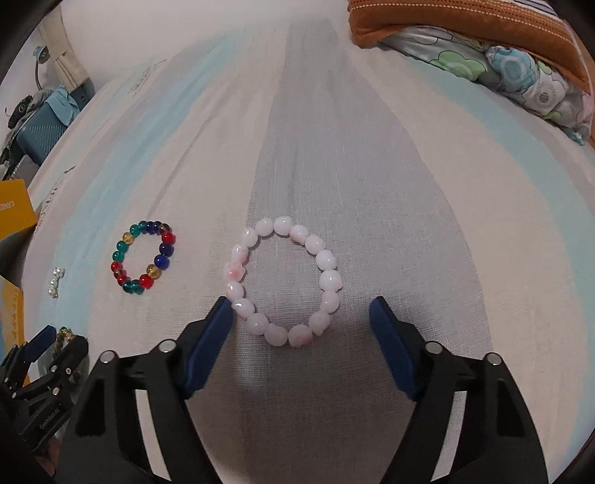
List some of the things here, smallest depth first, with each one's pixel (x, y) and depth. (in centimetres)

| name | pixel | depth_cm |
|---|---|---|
| white bead bracelet | [330, 281] | 11.9 |
| colorful bead bracelet | [161, 261] | 13.7 |

